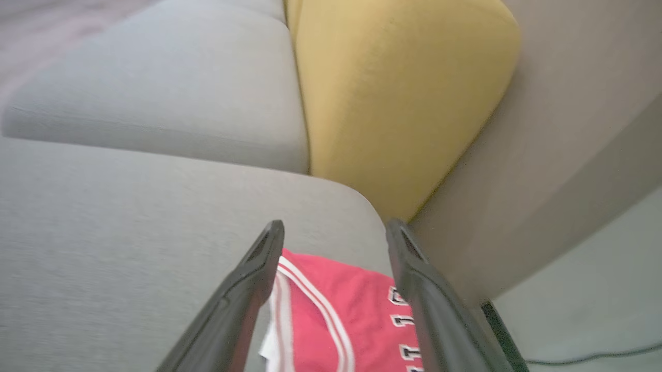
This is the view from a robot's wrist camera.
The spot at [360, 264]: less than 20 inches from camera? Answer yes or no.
Yes
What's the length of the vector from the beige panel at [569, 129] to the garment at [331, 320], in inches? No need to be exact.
17 inches
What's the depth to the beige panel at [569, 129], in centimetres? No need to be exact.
37 centimetres
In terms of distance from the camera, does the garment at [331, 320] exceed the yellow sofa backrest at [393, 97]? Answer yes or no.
No
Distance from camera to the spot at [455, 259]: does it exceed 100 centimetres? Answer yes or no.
No
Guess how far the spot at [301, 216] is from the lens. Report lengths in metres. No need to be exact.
0.37 metres
